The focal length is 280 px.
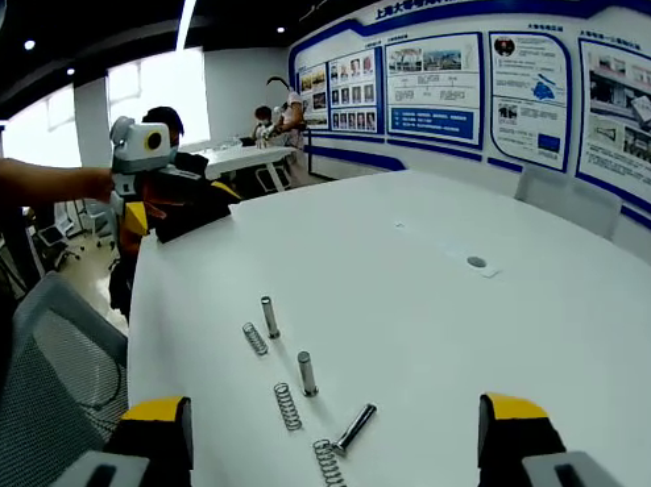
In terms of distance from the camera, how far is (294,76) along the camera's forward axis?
13.827 ft

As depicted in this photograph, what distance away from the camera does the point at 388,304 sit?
38.2cm

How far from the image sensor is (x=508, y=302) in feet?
1.18

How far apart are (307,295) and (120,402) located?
12.80 inches

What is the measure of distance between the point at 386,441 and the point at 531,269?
0.45 meters

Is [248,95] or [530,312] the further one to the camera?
[248,95]

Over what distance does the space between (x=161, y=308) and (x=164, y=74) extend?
15.572 feet

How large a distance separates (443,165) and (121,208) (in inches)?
102.74

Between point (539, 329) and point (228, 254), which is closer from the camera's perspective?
point (539, 329)

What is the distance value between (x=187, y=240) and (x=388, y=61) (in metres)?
2.86

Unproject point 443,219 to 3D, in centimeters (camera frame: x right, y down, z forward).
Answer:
(30.3, -6.7, 67.3)

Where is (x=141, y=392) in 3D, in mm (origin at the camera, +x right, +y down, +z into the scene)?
(-226, 173, 245)

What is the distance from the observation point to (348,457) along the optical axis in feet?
0.62

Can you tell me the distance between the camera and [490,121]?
5.892 feet

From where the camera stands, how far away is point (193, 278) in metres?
0.48

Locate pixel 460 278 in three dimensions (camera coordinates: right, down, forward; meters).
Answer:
(0.227, 0.056, 0.427)

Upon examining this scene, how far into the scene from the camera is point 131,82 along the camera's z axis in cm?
308.3

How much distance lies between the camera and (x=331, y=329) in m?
0.34

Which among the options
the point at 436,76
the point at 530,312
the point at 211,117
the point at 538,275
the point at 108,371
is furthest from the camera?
the point at 211,117

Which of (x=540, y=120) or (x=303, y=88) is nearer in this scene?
(x=540, y=120)

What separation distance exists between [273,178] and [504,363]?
89.68 inches

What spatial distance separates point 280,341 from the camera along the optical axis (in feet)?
1.08

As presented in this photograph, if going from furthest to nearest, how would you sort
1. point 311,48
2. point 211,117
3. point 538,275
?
point 211,117 → point 311,48 → point 538,275
